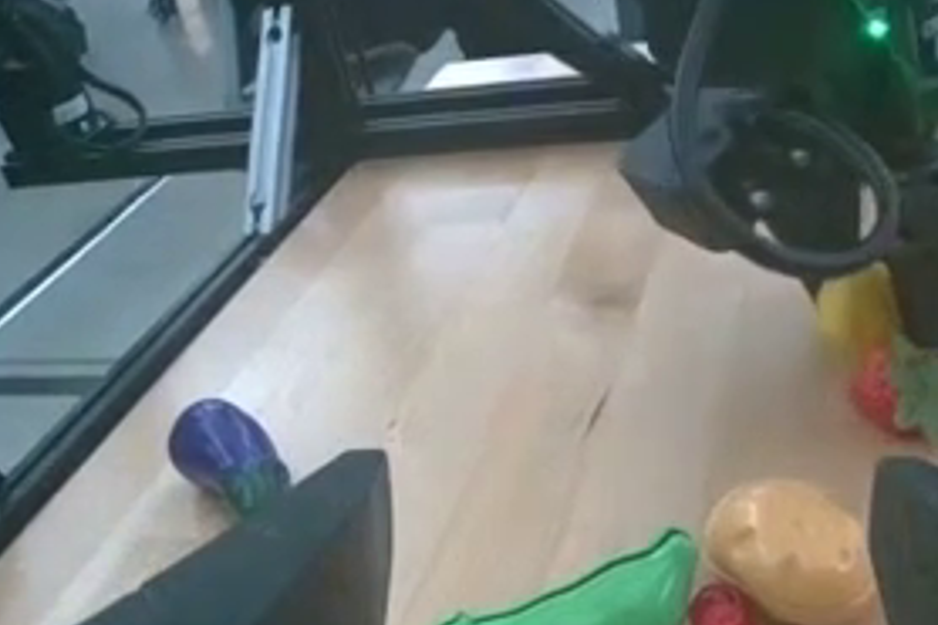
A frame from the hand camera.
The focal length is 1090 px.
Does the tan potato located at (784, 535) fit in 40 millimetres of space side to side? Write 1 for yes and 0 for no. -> 0
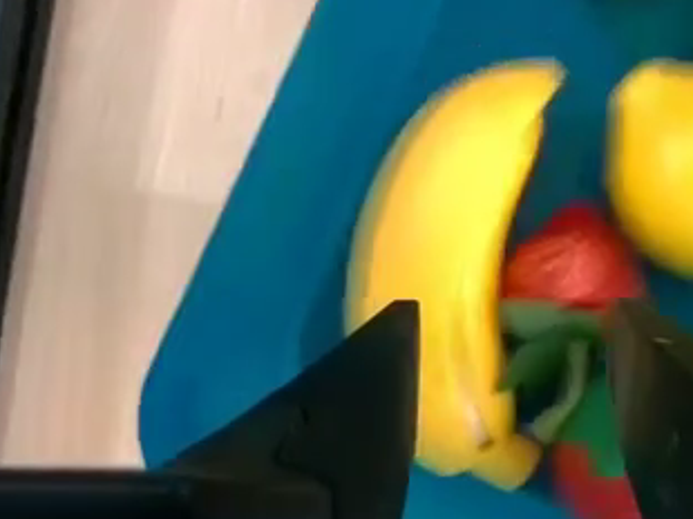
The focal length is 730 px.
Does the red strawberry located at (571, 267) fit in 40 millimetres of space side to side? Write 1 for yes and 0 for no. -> 1
